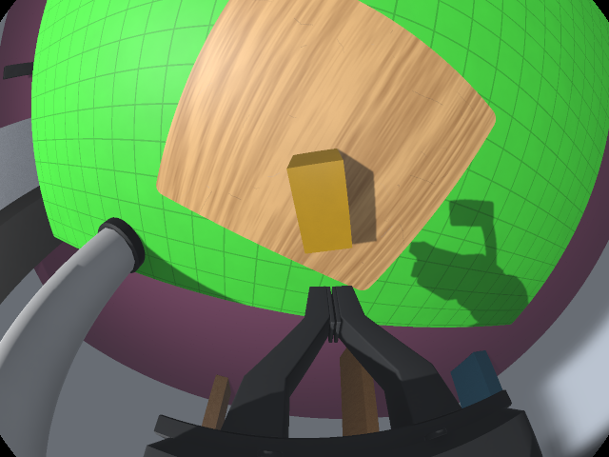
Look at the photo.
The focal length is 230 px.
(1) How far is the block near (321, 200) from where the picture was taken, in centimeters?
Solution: 17.4
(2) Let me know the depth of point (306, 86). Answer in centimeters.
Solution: 17.6
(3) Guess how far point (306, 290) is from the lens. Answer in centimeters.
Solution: 29.3
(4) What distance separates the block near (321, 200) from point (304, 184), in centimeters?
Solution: 1.8
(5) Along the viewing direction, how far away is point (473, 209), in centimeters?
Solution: 22.3
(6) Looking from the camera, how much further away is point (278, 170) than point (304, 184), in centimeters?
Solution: 4.8
